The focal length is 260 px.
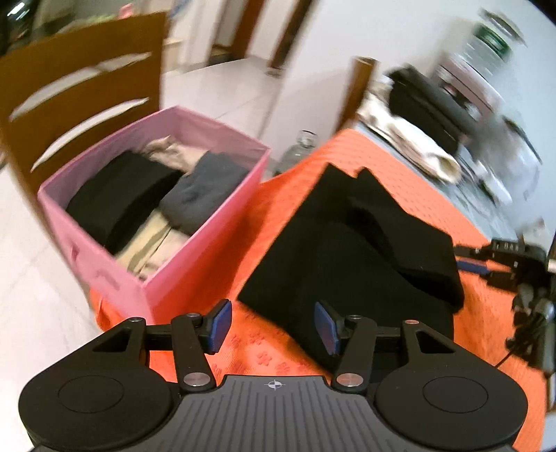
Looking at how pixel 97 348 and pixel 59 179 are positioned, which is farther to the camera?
pixel 59 179

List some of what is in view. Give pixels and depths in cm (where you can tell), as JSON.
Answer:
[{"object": "plastic bottle", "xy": [299, 149], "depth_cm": 127.8}, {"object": "pink fabric box", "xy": [194, 271], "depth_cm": 42.2}, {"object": "wooden chair", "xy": [80, 87], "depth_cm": 31.8}, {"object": "folded black garment", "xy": [351, 243], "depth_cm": 26.4}, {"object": "orange patterned mat", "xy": [274, 208]}]

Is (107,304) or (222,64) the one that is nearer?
(107,304)

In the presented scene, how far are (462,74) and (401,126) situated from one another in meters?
0.510

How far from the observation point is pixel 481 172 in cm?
67.2

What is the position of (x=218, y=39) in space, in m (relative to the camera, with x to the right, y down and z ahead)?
(-0.772, -2.804, 2.723)

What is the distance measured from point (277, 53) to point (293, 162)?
2.250m

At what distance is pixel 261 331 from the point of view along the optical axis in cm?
19.6

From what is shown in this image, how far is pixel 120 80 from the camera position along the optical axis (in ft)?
1.294

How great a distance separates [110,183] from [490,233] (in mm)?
923

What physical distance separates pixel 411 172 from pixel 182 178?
18.23 inches

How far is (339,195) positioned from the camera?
30.5cm

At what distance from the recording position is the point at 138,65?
0.405m

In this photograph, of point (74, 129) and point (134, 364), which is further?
point (74, 129)

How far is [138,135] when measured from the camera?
0.481 m

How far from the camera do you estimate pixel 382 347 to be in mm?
86

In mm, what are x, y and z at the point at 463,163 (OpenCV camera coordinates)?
(533, -224, 570)

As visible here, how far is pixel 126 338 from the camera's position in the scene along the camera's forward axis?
0.258 feet
